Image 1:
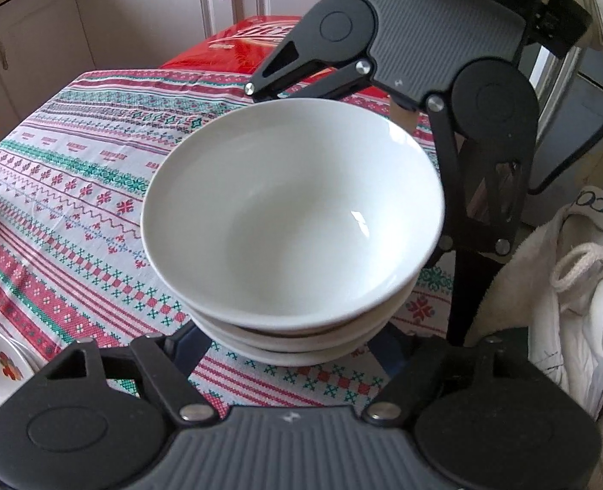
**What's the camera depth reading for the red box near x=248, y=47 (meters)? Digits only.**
0.438

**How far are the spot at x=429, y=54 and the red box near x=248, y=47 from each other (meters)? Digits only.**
0.420

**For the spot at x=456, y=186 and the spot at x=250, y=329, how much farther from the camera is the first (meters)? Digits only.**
0.035

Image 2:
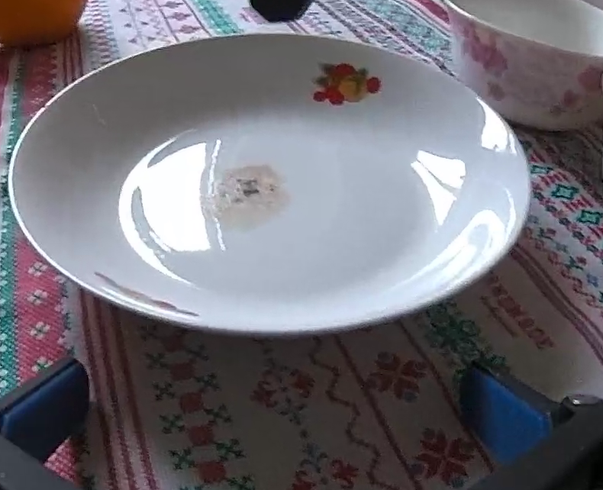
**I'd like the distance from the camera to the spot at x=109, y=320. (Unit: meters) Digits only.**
0.170

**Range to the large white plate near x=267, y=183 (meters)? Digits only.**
0.226

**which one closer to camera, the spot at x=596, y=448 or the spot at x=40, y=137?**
spot at x=596, y=448

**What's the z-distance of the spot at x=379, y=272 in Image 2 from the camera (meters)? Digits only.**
0.188

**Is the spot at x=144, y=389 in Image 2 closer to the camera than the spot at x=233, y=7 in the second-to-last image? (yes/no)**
Yes

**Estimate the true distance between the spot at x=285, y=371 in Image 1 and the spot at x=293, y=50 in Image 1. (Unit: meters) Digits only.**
0.176

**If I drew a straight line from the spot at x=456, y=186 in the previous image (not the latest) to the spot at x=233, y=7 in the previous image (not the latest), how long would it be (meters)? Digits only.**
0.816

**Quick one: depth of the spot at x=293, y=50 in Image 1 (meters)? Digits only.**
0.153

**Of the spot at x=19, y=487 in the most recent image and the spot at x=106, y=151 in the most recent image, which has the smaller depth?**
spot at x=19, y=487 in the most recent image

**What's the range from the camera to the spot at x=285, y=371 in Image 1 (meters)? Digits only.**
0.162

